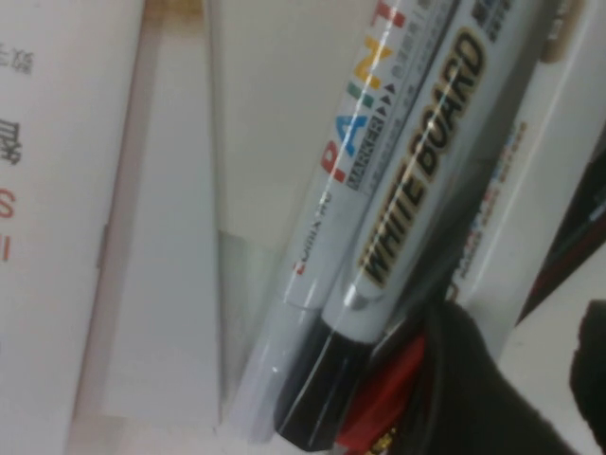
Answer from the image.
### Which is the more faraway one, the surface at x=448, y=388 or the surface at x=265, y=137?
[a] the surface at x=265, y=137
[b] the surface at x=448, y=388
[a] the surface at x=265, y=137

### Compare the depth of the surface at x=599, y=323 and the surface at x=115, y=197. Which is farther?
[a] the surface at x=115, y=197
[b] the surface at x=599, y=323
[a] the surface at x=115, y=197

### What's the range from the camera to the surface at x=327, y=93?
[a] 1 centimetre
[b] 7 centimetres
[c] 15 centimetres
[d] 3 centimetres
[c] 15 centimetres

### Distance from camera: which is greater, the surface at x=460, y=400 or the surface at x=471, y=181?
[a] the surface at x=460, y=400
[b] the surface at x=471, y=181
[b] the surface at x=471, y=181

